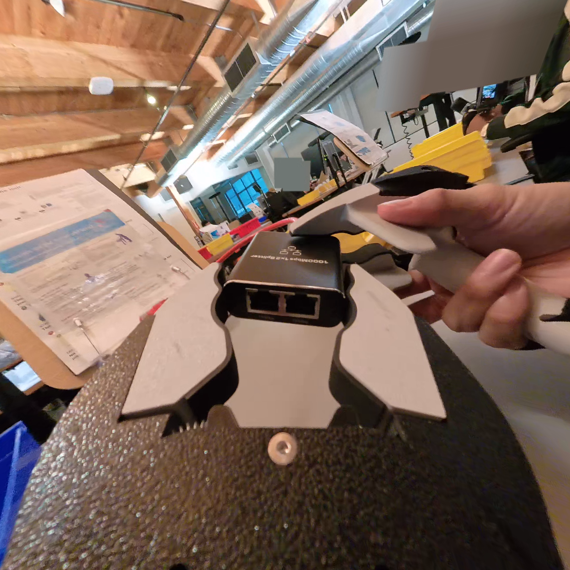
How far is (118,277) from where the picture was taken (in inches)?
18.67

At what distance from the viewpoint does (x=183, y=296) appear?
0.322ft

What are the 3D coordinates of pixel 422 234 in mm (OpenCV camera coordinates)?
(69, -25, 120)

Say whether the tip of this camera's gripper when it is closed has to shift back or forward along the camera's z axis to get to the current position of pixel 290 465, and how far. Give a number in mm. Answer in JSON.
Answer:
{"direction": "back", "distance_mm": 96}

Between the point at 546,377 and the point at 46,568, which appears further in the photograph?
the point at 546,377

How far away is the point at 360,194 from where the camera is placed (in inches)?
5.37

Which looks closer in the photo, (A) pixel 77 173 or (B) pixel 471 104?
(A) pixel 77 173

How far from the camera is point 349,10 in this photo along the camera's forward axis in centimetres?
448.9

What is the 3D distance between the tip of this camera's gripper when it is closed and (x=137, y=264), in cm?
47.4

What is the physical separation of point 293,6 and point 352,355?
4.24 metres

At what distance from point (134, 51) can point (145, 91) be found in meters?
0.64

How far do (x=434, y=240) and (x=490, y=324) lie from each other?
5.5 centimetres

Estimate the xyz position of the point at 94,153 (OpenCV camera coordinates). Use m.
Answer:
(-3.704, -2.561, 4.651)

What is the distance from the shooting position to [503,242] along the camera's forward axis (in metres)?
0.13

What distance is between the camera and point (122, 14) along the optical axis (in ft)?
8.80

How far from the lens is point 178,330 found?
3.22 inches

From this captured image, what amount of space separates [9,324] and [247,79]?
4261 millimetres

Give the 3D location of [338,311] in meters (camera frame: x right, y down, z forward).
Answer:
(0.025, 0.012, 0.109)

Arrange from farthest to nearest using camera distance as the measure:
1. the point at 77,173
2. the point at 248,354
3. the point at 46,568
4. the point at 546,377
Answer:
the point at 77,173 > the point at 248,354 > the point at 546,377 > the point at 46,568

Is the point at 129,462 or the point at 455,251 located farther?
the point at 455,251

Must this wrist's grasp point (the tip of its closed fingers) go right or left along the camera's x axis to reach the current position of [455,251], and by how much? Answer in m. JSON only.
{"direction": "right", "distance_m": 0.099}

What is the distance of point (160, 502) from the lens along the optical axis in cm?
4.2

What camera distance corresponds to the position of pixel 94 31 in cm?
270.8

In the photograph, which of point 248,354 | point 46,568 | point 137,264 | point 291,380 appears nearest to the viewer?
point 46,568

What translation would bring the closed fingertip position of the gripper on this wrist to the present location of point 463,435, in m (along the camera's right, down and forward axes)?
(0.041, 0.045, -0.088)

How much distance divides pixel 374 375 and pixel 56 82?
4184mm

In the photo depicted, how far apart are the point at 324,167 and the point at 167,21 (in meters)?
2.93
